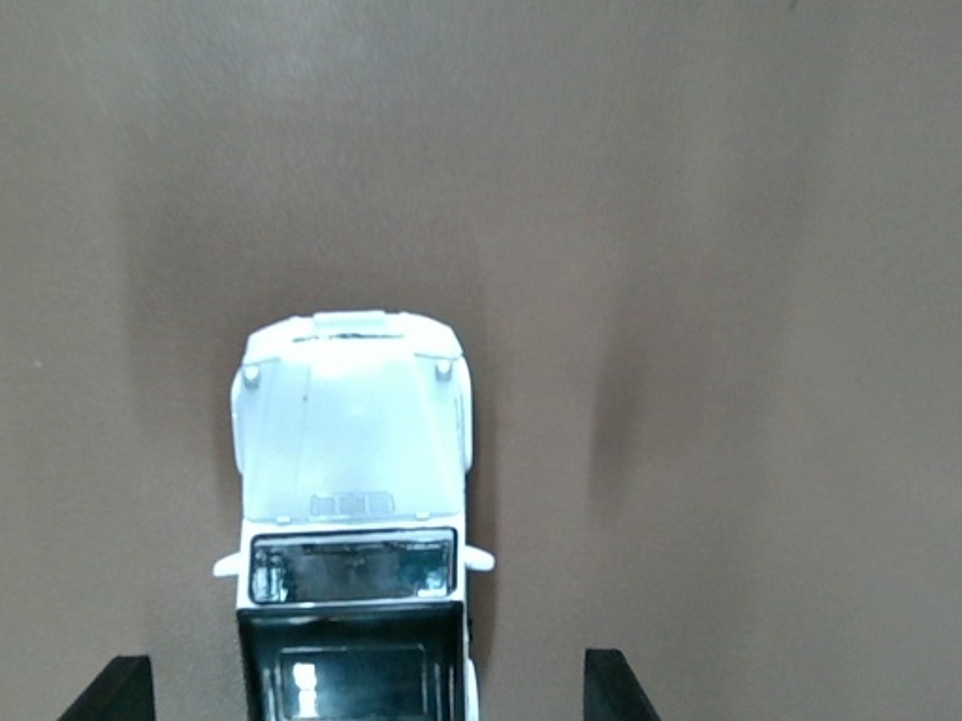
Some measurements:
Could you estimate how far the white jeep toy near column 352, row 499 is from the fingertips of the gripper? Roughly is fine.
Close to 4 cm.
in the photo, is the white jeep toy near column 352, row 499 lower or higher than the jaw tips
In the photo, the white jeep toy near column 352, row 499 appears higher than the jaw tips.
